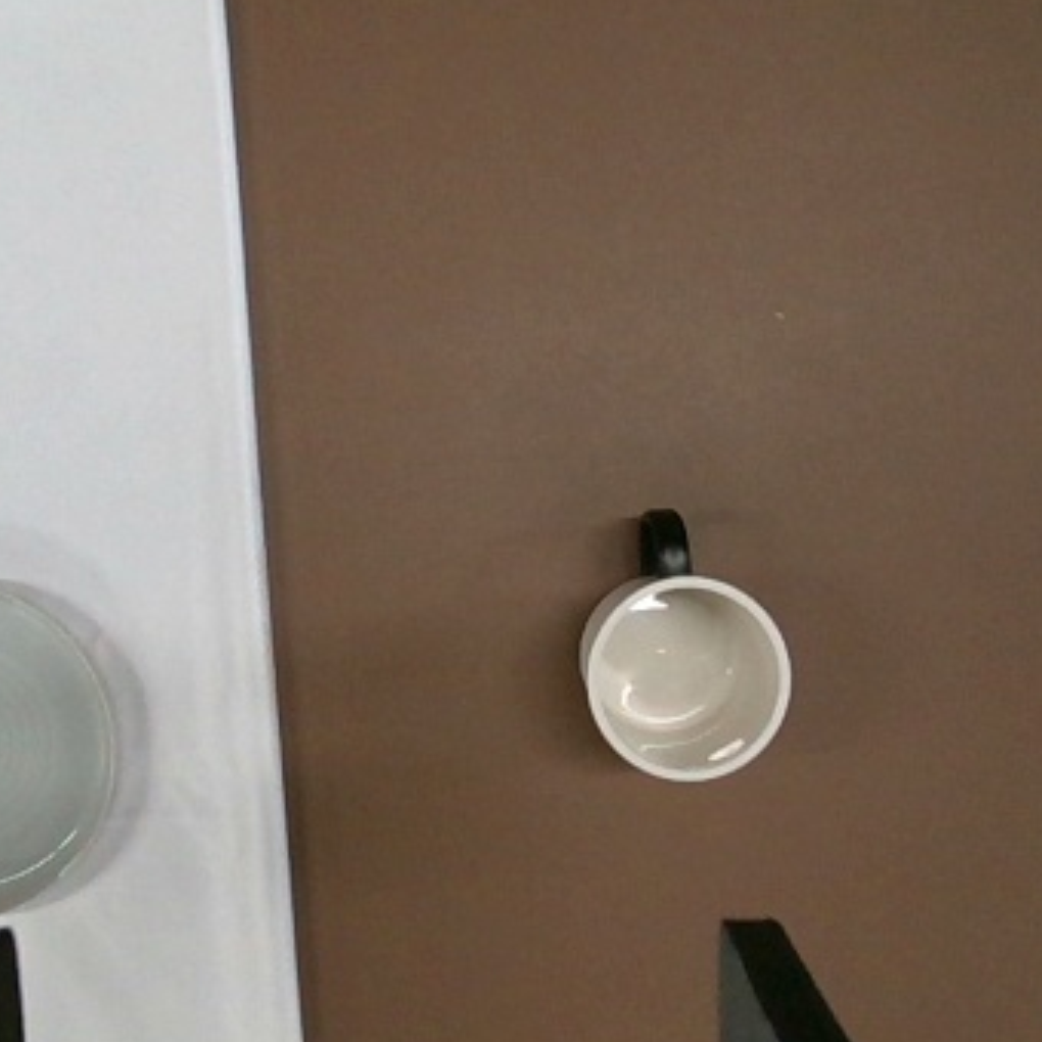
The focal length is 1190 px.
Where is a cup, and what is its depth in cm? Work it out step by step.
Pixel: (681, 660)
Edge pixels: (611, 593), (755, 752)
Apparent span = sqrt((755 - 611)^2 + (752 - 593)^2) = 215 px
Real span: about 10.8 cm
Depth = focal length * real span / apparent span = 1190 * 10.8 / 215 = 59.8 cm
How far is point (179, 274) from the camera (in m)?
0.643
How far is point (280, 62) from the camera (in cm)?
64.0
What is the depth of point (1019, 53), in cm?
62.6
